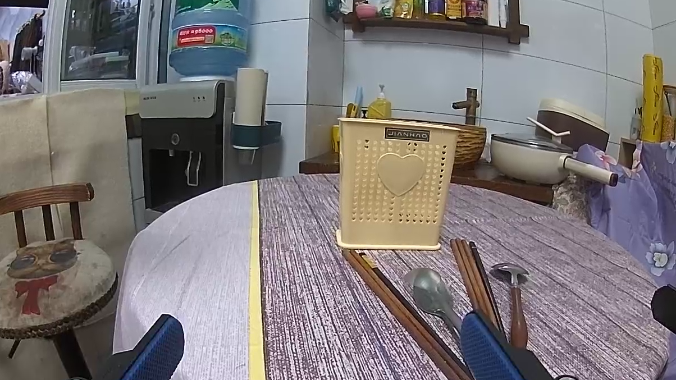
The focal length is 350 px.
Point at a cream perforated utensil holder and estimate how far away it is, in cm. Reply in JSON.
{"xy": [394, 165], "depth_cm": 38.7}
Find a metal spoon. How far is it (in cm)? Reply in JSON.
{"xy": [428, 289], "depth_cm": 29.5}
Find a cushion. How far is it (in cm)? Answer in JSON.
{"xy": [45, 289], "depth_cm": 43.4}
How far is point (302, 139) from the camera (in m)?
1.13
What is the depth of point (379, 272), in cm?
35.2
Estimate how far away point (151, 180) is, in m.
1.03
